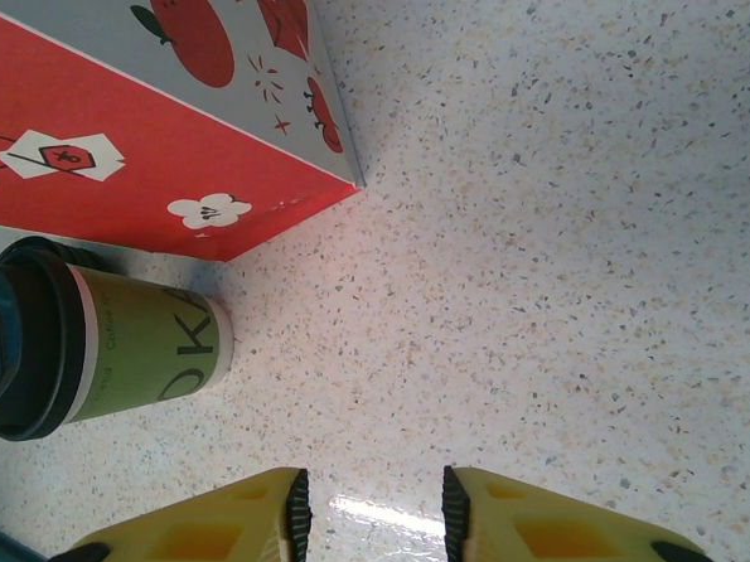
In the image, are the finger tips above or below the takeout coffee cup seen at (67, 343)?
The finger tips appear below the takeout coffee cup seen at (67, 343) in the image.
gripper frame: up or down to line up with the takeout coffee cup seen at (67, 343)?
In the gripper's frame, pointing straight at the takeout coffee cup seen at (67, 343) requires the gripper to move down.
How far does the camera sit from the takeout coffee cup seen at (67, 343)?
In this image, the depth of the takeout coffee cup seen at (67, 343) is roughly 8.1 in.
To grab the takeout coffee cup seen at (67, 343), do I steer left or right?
Relative to the gripper, the takeout coffee cup seen at (67, 343) is on the left.
